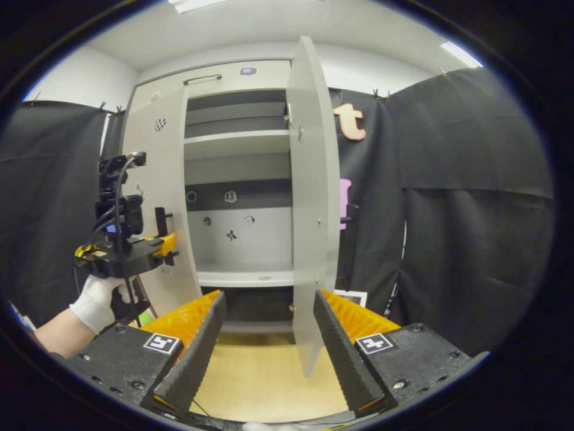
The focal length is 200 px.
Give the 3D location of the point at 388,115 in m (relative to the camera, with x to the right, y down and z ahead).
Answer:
(0.314, -0.338, 0.439)

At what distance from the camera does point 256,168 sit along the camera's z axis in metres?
0.424

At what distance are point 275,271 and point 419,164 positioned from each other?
464mm

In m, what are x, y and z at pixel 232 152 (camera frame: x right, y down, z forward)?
(-0.111, -0.151, 0.369)

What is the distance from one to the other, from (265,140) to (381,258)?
1.472 feet

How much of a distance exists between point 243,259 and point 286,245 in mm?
115

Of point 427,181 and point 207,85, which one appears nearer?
point 207,85

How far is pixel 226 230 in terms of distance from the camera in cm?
43.5

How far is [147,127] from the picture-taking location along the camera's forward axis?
0.209 metres

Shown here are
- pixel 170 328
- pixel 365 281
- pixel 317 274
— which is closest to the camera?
pixel 170 328

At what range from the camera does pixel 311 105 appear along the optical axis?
0.133 m

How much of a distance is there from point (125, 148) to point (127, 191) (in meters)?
0.085

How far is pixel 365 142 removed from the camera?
1.422 ft

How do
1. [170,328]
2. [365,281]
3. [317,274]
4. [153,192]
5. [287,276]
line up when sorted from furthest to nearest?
[365,281], [287,276], [153,192], [317,274], [170,328]

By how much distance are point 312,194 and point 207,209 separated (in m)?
0.331

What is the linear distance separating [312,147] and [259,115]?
32.1cm

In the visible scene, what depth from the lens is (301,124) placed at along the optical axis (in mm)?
179

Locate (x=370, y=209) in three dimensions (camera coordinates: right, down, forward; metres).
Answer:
(0.214, -0.019, 0.456)

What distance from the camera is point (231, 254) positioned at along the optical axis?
0.444 metres

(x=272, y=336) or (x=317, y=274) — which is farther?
(x=272, y=336)

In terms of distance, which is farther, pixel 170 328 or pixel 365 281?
pixel 365 281

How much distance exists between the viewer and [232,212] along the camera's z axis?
1.413 ft

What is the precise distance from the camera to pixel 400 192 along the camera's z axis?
459 mm
